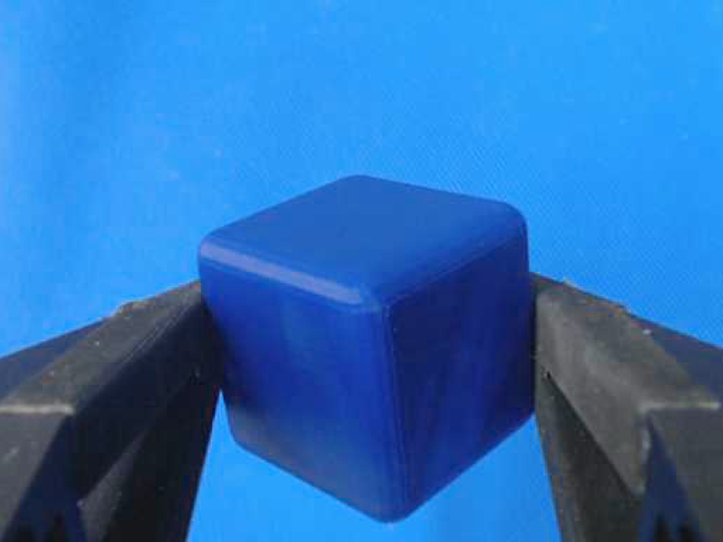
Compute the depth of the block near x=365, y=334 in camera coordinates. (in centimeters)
I'd estimate 11.0 cm.
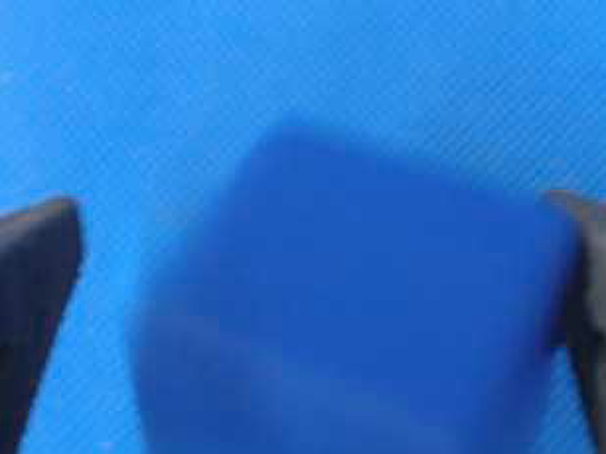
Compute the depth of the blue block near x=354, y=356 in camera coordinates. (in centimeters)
I'd estimate 12.7 cm.
